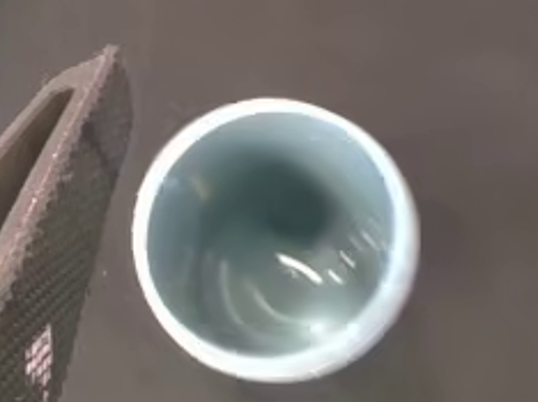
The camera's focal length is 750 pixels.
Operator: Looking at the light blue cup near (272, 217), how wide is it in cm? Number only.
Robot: 7.4
